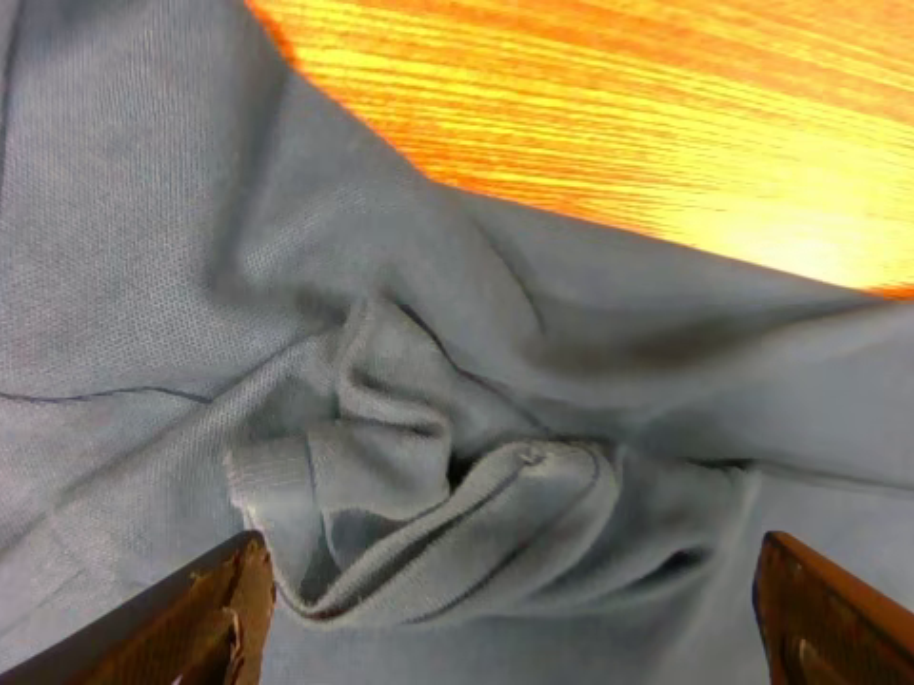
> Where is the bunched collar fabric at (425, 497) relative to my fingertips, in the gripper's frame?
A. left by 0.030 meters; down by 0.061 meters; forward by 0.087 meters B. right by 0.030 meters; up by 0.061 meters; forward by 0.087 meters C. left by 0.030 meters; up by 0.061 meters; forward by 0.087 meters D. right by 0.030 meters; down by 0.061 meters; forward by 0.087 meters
A.
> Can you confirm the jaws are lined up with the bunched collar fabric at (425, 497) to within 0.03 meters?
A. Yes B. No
B.
